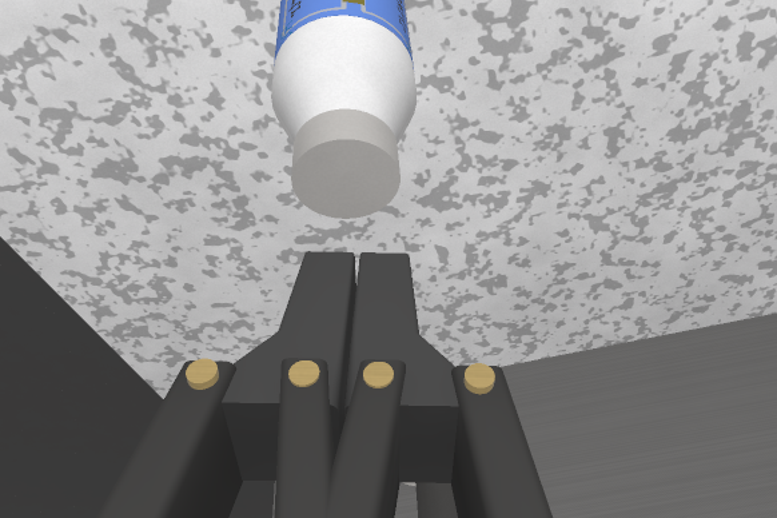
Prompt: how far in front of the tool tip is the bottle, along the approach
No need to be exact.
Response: I'd say 9 cm.

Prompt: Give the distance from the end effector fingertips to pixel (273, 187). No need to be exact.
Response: Looks like 23 cm.

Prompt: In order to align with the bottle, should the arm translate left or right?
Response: The answer is left.

